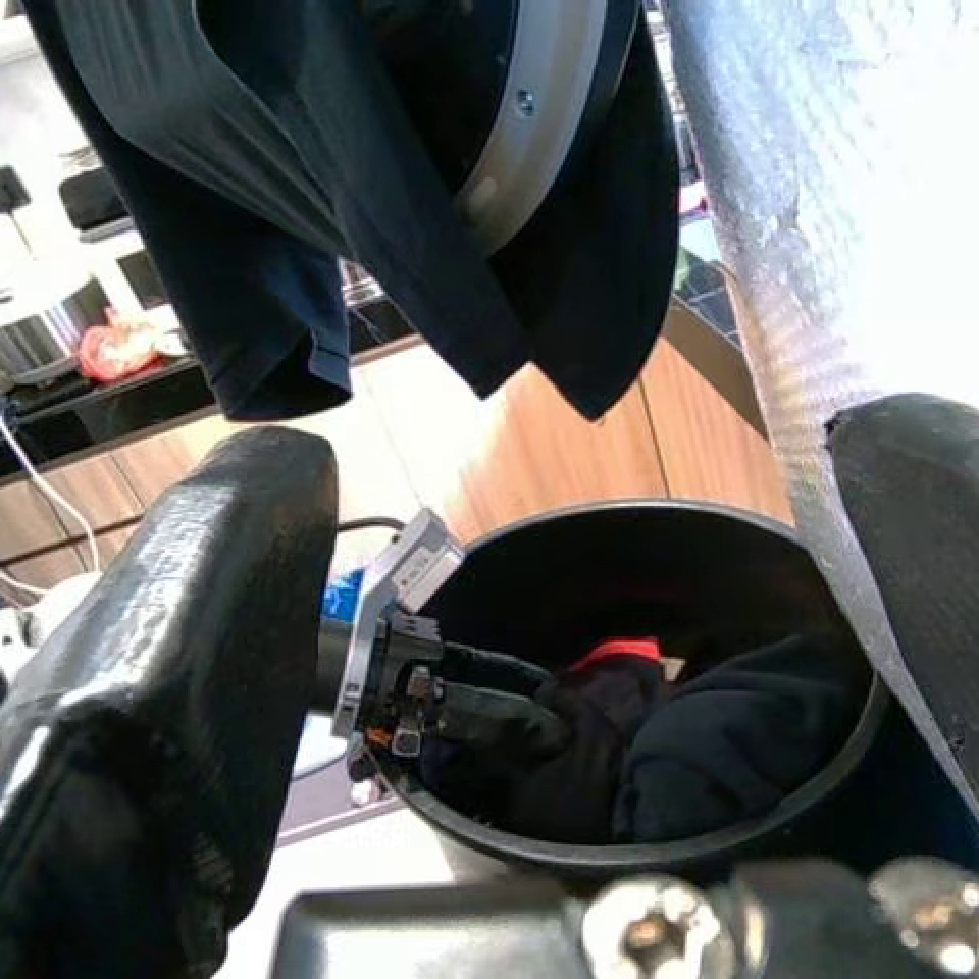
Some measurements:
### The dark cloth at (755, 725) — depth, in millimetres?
371 mm.

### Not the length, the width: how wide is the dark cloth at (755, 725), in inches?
2.7 in.

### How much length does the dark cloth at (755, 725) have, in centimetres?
13.1 cm.

